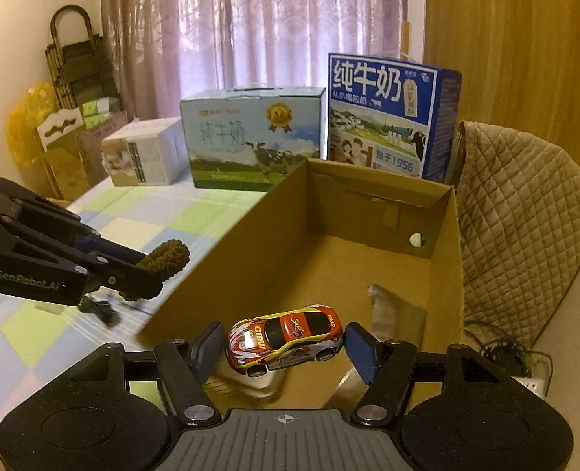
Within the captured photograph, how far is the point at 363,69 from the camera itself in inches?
16.72

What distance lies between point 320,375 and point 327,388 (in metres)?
0.017

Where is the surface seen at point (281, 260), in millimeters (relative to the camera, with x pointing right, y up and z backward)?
(-11, -35, -409)

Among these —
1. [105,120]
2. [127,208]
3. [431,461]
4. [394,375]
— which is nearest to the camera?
[431,461]

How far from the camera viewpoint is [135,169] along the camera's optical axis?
62.6 centimetres

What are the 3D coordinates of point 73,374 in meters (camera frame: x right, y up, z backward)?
(-0.060, -0.037, -0.058)

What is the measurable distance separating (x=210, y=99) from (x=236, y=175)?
16.4 cm

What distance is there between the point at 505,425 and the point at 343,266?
0.375m

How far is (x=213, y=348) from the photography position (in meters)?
0.112

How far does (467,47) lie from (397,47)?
2.639 feet

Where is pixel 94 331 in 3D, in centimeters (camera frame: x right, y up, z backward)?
(-26.7, -12.6, -32.1)

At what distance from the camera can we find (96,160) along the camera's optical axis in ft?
3.722

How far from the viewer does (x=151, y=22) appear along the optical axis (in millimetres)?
1271

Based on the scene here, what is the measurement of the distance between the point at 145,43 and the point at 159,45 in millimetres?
124

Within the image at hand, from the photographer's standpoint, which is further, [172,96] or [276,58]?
[172,96]

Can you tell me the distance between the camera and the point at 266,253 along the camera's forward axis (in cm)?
35.9

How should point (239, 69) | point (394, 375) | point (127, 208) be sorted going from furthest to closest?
point (239, 69) > point (127, 208) > point (394, 375)

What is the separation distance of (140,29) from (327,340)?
2.027 m

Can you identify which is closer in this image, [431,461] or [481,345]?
[431,461]

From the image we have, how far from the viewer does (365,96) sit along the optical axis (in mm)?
449

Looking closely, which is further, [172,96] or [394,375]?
[172,96]

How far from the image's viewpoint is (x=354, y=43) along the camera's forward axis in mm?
1122

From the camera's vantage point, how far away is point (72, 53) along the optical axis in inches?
49.20
